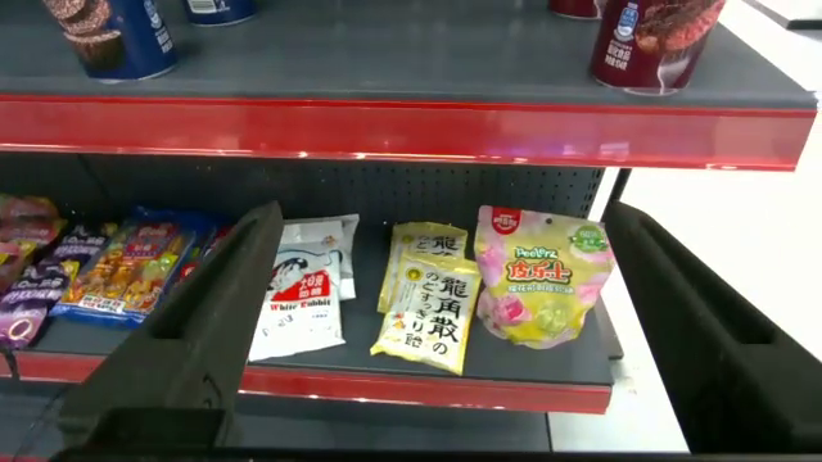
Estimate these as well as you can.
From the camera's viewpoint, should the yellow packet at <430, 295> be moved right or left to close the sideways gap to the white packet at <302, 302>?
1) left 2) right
1) left
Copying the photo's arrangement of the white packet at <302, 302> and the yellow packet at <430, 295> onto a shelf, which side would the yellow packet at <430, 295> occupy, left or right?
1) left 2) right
2) right
